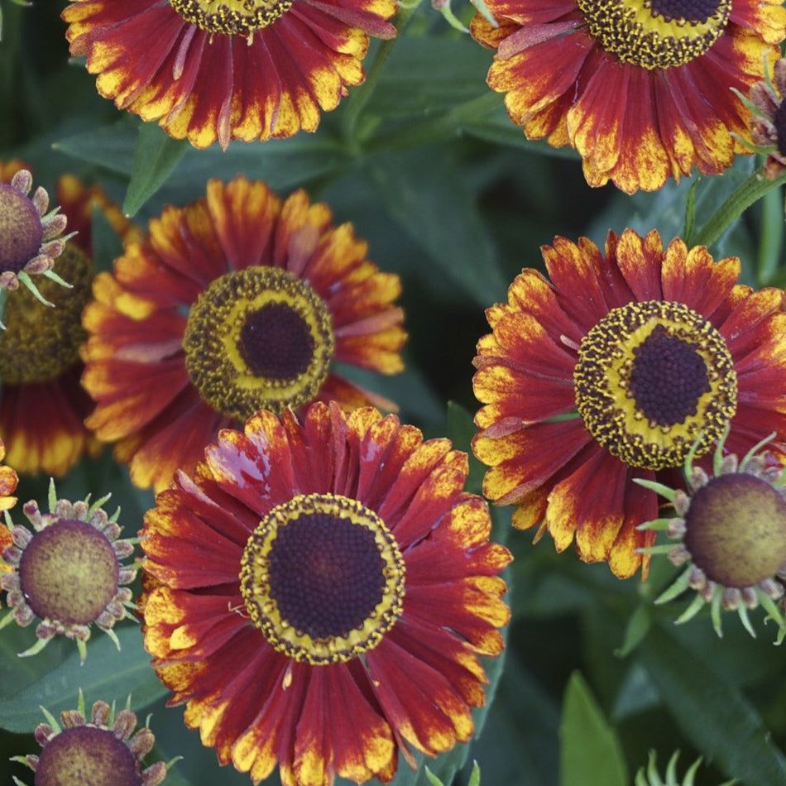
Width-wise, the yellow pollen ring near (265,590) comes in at 2.2 cm.
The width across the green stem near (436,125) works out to 0.3 cm.
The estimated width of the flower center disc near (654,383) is 2.2 cm.
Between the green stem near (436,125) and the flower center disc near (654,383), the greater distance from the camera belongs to the green stem.
